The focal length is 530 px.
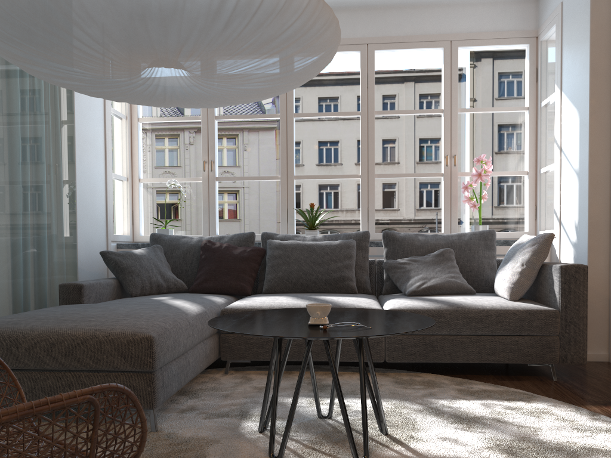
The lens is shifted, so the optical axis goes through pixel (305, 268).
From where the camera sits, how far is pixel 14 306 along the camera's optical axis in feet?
9.96

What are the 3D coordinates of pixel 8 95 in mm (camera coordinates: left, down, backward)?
(1683, -979, -2985)

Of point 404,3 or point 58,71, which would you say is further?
point 404,3

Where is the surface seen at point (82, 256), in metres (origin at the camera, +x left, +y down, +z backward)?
(1.61, -0.09, -3.80)

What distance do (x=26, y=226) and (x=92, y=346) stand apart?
1437 millimetres

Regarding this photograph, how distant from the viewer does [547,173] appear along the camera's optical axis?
25.8m

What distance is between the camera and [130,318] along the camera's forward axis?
2.38 m

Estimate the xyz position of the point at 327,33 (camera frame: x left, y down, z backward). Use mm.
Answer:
(-87, -911, -2045)

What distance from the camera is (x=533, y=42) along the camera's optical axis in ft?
14.2

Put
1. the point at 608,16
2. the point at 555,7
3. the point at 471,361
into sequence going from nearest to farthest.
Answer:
the point at 471,361 < the point at 608,16 < the point at 555,7

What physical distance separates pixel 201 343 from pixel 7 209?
1.36m

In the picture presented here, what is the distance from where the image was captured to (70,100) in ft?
12.0

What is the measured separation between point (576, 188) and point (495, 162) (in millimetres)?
51326

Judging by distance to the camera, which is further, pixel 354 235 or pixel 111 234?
pixel 111 234

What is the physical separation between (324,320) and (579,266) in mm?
1780

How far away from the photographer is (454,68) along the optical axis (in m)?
4.38

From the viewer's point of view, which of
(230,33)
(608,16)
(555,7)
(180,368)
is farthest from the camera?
(555,7)

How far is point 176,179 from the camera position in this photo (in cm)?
463

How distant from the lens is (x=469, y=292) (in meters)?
3.43

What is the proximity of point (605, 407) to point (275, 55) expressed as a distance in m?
2.14

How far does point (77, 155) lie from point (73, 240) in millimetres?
610

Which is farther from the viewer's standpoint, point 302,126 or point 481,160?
point 302,126

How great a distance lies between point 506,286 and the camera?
316 cm
